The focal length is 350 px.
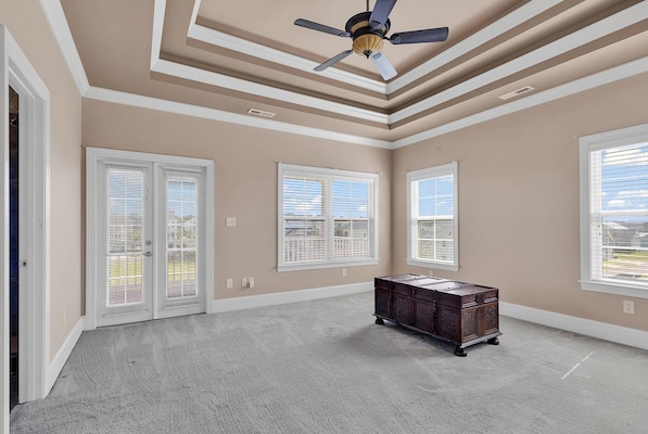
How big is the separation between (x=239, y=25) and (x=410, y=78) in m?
2.40

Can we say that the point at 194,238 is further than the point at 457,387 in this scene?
Yes

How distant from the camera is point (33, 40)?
2276 millimetres

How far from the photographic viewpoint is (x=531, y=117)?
438cm

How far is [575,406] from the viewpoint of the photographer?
2416 millimetres

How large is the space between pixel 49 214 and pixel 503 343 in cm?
427

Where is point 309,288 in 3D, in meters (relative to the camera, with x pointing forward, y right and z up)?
(5.70, -0.23, -1.14)

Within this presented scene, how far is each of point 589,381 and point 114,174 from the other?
5295 mm

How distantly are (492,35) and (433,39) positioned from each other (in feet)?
3.82

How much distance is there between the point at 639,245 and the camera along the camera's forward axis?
3.54 metres

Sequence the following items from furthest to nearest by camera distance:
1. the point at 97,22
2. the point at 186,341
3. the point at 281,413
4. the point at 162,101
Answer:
the point at 162,101 > the point at 186,341 > the point at 97,22 > the point at 281,413

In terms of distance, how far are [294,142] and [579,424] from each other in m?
4.70

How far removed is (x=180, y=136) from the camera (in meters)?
4.70

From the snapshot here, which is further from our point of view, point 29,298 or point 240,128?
point 240,128

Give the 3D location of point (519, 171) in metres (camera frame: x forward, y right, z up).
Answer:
(4.55, 2.54, 0.59)

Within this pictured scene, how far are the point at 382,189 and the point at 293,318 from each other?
308cm

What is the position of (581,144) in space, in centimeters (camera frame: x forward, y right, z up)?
(389, 287, 81)

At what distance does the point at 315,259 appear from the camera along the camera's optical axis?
19.1 feet

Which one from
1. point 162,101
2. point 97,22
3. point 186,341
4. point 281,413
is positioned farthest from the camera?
point 162,101

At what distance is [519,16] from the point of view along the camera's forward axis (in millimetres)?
3383

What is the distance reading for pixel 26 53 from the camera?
215cm

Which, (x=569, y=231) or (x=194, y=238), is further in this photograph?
(x=194, y=238)

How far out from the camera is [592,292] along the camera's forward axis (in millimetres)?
3825
